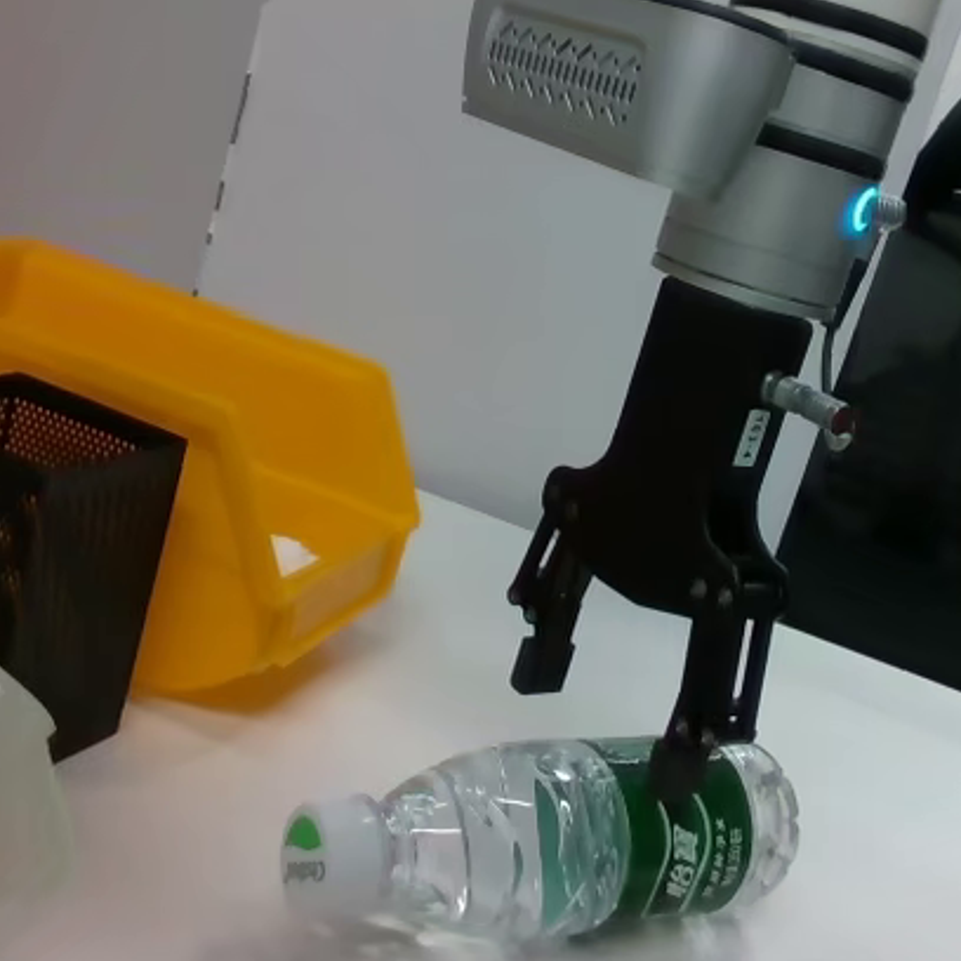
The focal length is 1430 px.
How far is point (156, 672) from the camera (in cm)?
52.4
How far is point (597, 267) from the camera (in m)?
0.868
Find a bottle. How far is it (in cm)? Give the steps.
Position in the image: (517, 842)
Endpoints: (529, 745), (550, 937)
Size in the image = sqrt((550 - 529)**2 + (937 - 745)**2) = 193 px
True size ~ 5.6 cm
Depth = focal length * true size / size in the image = 1430 * 5.6 / 193 = 41.5 cm
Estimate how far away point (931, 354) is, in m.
2.287
